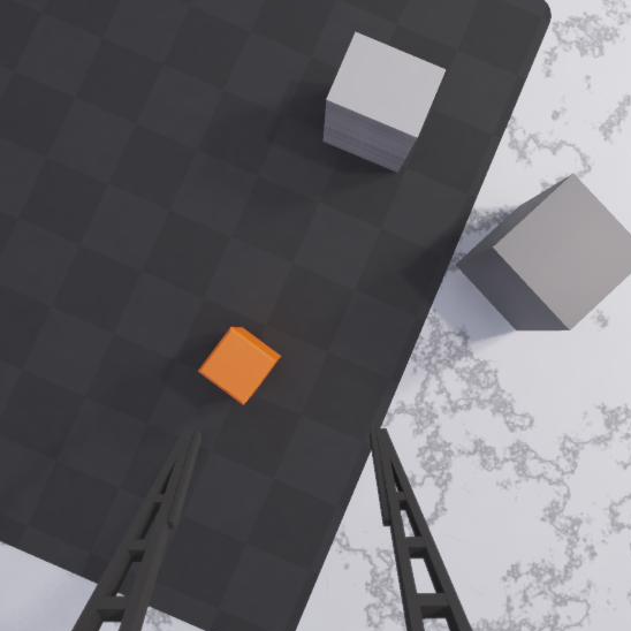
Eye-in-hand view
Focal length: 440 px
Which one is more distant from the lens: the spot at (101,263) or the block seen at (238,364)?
The spot at (101,263)
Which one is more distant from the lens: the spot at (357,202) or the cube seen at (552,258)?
The spot at (357,202)
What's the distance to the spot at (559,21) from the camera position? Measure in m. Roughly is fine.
Roughly 0.28 m
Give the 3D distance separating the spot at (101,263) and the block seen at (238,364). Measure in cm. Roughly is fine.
Roughly 12 cm
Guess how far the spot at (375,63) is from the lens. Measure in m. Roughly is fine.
Roughly 0.23 m
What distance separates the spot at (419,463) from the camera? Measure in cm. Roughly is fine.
Roughly 27 cm
